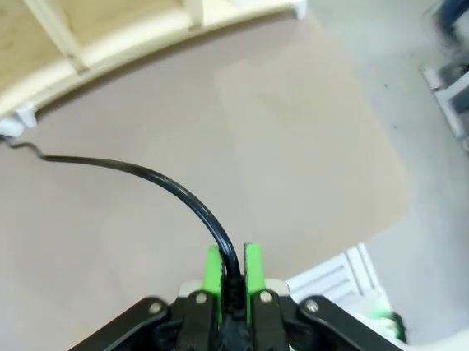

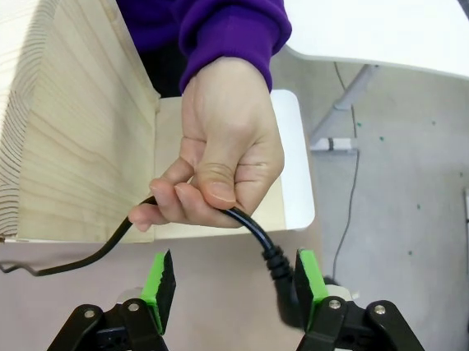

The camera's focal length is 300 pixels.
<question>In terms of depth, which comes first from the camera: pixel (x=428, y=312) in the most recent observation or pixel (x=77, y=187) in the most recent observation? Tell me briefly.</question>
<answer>It looks like pixel (x=77, y=187) in the most recent observation is nearer.</answer>
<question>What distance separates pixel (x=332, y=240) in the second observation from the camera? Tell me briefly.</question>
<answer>1325 millimeters or so.</answer>
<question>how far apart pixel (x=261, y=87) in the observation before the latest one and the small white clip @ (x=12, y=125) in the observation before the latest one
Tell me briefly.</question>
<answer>Best guess: 446 millimeters.</answer>
